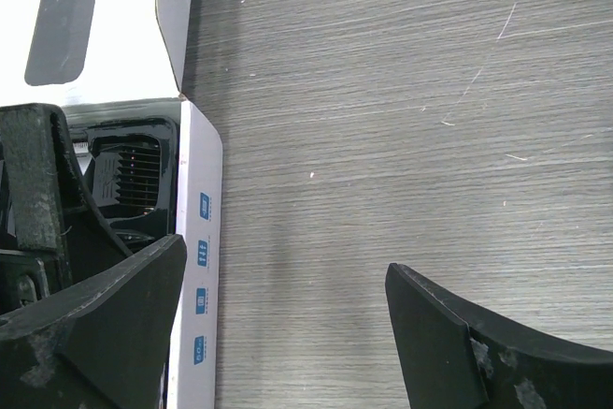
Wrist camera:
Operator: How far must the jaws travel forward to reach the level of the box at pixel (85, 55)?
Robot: 17.2 cm
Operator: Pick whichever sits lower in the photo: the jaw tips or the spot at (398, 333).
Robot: The spot at (398, 333)
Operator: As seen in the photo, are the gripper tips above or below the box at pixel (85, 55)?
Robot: Below
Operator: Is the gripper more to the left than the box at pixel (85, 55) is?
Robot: No
